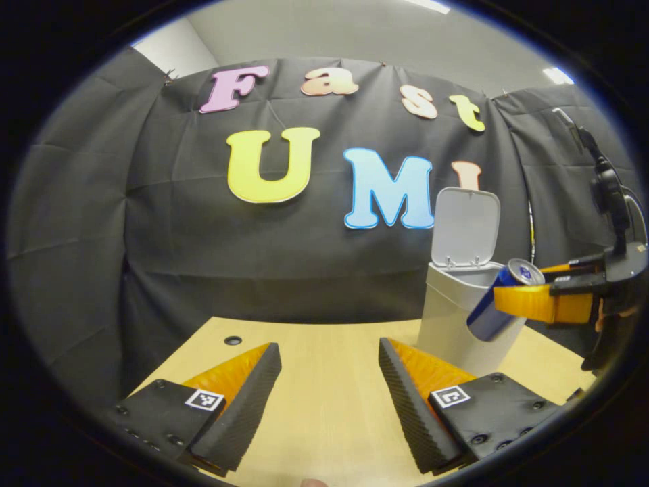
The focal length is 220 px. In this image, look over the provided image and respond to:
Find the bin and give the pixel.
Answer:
(460, 308)

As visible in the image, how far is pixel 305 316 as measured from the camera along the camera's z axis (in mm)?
787

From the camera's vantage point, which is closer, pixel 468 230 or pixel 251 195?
pixel 468 230

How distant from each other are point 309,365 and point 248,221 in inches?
22.33

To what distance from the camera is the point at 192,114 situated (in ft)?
2.170

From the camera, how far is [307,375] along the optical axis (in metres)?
0.458

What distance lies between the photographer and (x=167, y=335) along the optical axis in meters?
0.738

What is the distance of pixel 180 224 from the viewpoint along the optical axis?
707 millimetres

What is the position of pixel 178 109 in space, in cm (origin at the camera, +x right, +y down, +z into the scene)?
(-67.8, -72.6, 65.0)

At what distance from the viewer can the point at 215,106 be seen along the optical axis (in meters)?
0.670

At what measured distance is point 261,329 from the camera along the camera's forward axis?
0.699 metres

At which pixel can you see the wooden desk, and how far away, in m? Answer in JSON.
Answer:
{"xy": [322, 352], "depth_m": 0.572}

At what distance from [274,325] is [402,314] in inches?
19.98

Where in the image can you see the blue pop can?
[486, 319]

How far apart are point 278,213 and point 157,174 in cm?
59.7

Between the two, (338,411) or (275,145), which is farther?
(275,145)

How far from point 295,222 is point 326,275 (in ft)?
0.787

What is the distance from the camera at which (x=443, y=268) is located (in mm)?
471

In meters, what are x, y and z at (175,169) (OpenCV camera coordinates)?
(-0.604, -0.350, 0.681)

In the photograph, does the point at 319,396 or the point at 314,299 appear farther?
the point at 314,299
